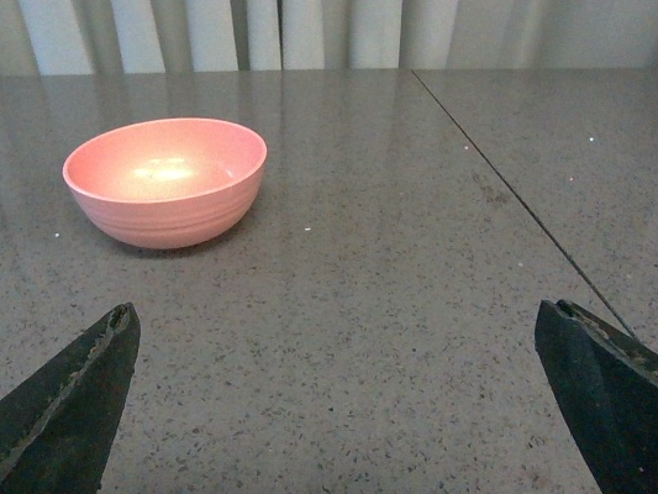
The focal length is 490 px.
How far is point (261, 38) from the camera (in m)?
0.697
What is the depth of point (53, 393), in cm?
7.3
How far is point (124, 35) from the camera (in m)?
0.692
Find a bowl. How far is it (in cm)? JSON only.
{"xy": [163, 184], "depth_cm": 39.1}
